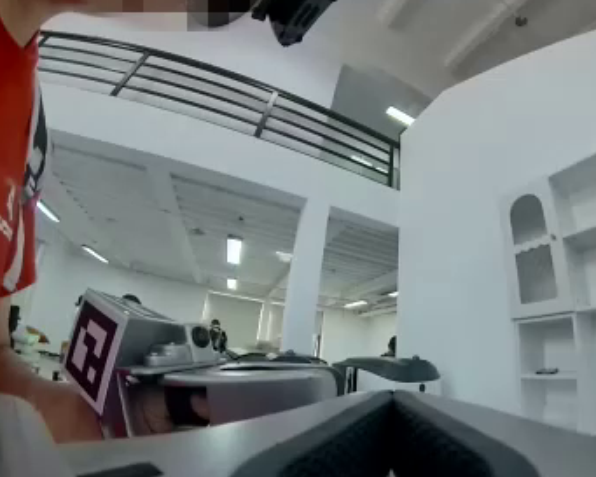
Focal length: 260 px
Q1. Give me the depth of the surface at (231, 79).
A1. ~2.53 m

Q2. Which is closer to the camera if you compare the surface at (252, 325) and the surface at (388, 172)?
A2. the surface at (388, 172)

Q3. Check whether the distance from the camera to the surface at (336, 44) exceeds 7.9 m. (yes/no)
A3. no

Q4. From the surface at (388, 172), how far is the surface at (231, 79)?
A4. ~1.82 m

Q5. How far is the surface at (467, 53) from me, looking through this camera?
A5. ~3.03 m

